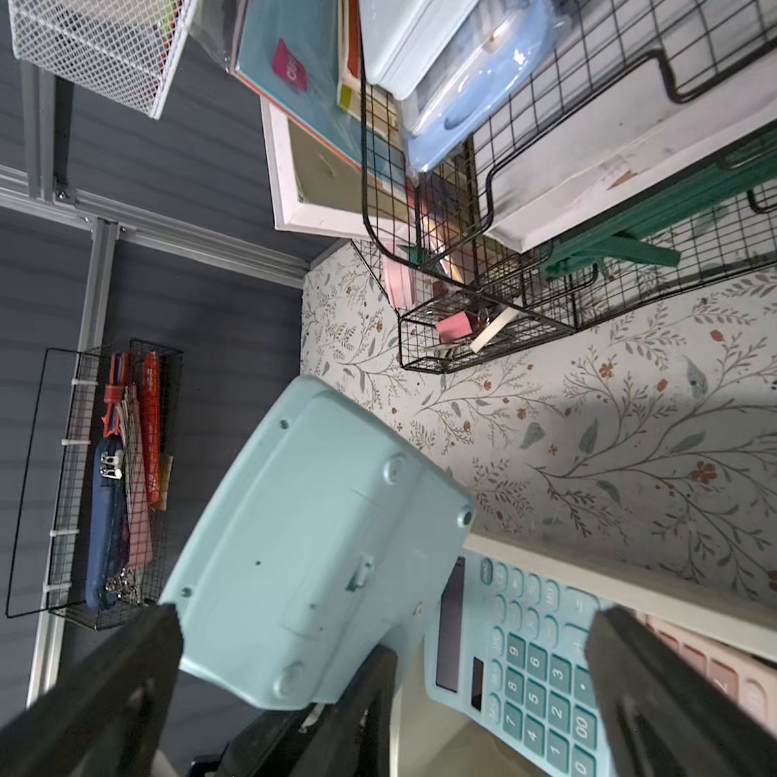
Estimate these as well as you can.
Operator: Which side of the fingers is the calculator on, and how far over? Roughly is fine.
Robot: 9 cm right
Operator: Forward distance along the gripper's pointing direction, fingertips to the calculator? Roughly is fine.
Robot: 15 cm
